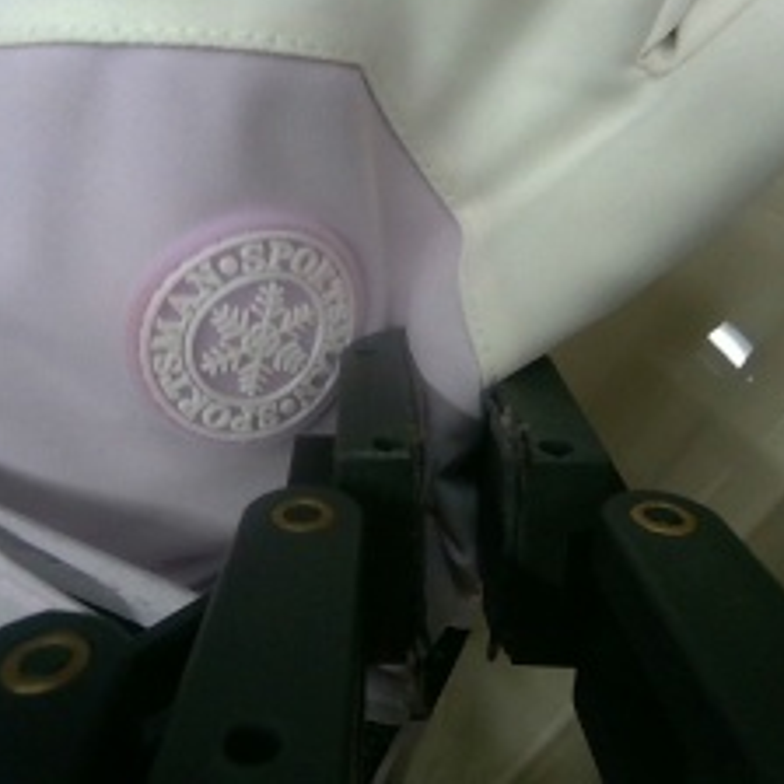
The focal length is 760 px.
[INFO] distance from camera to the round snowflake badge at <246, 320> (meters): 0.080
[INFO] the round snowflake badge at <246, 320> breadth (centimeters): 2.3
